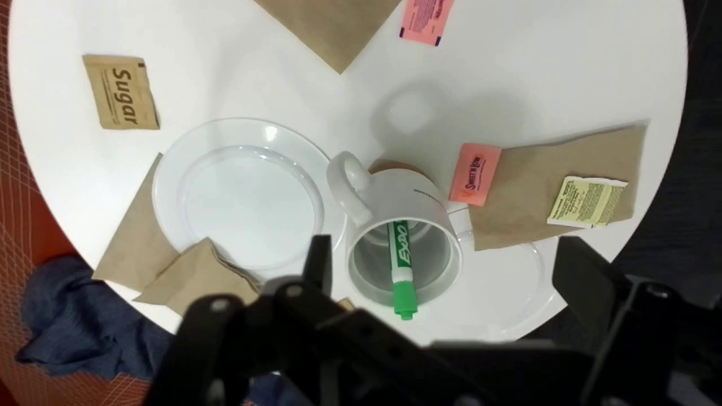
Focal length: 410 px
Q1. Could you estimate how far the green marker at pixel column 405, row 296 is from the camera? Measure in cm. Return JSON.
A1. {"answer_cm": 31.8}

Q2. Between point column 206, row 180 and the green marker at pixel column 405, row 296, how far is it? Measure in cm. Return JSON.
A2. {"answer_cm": 21.3}

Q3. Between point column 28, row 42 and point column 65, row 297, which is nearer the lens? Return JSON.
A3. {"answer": "point column 28, row 42"}

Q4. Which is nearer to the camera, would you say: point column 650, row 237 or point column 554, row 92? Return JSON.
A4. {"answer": "point column 554, row 92"}

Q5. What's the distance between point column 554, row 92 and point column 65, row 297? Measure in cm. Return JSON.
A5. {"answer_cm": 82.6}

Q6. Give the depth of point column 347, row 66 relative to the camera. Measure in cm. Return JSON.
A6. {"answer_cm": 34.4}

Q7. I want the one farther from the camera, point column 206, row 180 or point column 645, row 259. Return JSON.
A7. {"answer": "point column 645, row 259"}

